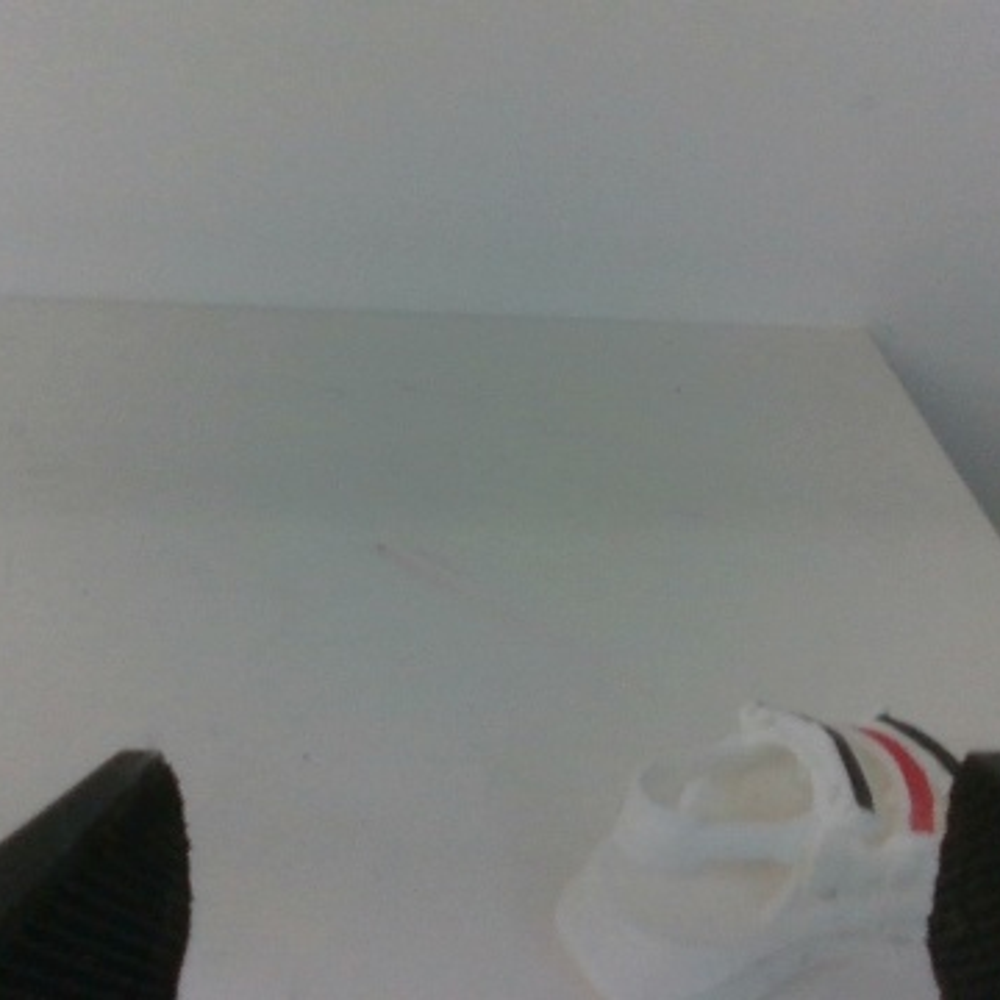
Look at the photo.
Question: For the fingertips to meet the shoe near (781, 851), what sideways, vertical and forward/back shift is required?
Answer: 5.8 cm to the right, 10.1 cm down and 14.3 cm forward

